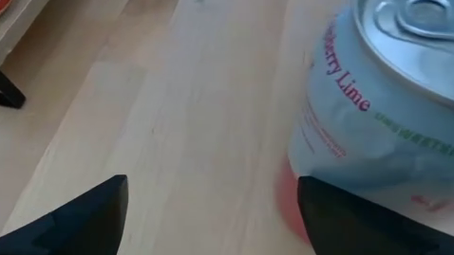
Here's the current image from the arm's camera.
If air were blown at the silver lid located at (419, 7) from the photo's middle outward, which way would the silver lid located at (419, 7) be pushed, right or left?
right

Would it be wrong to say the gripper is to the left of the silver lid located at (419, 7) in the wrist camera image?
no

